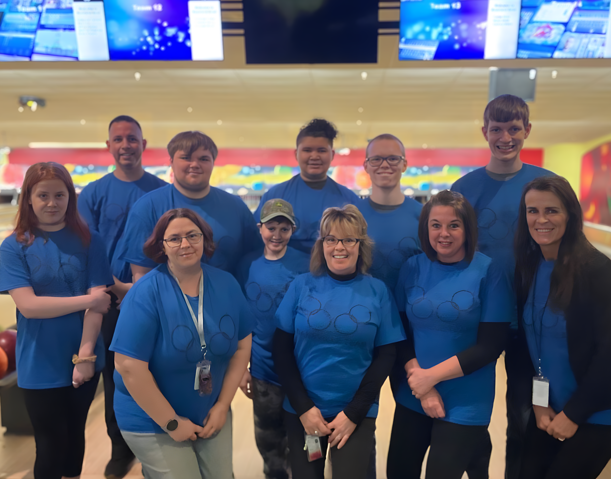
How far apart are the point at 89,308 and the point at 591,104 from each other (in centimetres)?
587

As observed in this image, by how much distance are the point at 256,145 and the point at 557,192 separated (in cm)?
594

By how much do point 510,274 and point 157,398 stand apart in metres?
1.07

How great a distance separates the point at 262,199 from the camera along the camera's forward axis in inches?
68.5

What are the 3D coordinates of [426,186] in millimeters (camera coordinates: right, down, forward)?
(2080, -918, 7733)

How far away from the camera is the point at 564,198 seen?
119 cm

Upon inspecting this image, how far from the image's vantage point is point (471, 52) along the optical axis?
7.86ft

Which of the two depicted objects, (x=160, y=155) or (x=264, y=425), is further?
(x=160, y=155)

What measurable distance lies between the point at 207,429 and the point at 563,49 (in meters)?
2.52

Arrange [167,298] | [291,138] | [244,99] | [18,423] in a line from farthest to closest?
[291,138] → [244,99] → [18,423] → [167,298]

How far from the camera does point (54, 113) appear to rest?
5527 millimetres

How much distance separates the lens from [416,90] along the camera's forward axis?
14.8 feet

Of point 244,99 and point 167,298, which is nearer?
point 167,298

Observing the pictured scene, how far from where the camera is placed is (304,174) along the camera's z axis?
1.70 meters

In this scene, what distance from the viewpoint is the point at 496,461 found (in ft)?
6.21

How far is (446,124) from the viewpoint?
6052 millimetres

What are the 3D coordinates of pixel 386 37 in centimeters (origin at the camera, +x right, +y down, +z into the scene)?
(56, -140, 309)

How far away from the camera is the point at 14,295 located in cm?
131

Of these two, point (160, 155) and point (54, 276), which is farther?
point (160, 155)

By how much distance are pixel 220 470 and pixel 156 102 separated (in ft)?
14.2

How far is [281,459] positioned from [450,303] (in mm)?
860

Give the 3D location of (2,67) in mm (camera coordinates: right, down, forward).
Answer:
(-2182, -1234, 3197)

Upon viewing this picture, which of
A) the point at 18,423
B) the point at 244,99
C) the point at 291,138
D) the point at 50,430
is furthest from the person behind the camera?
the point at 291,138
